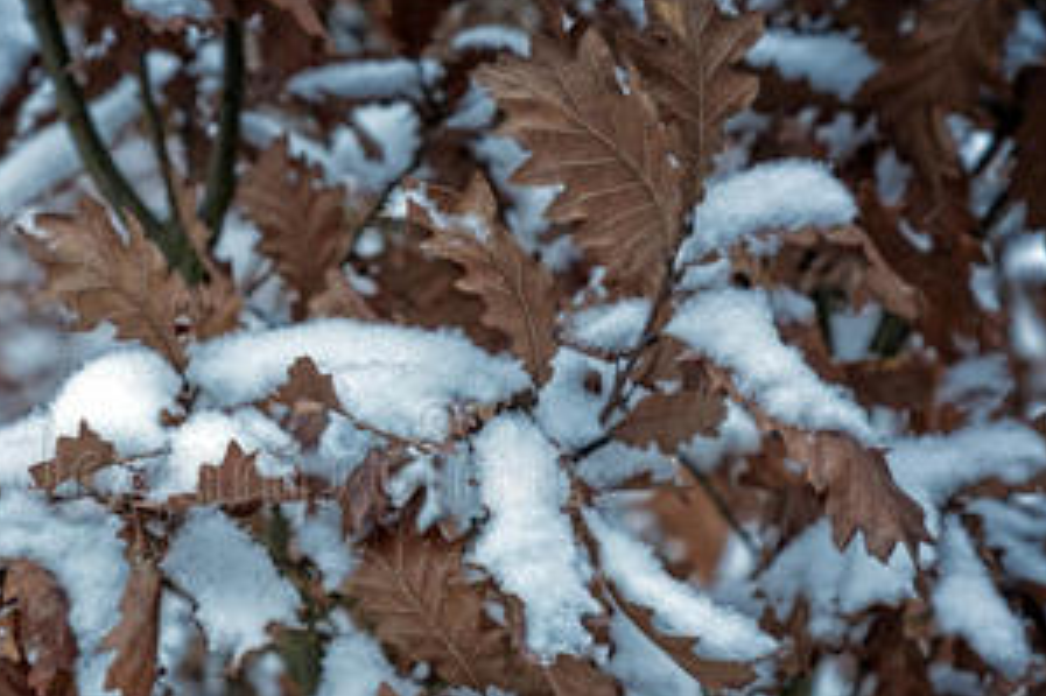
The distance from the camera to the brown oak leaf at [596, 155] comes out to 18.5 in.
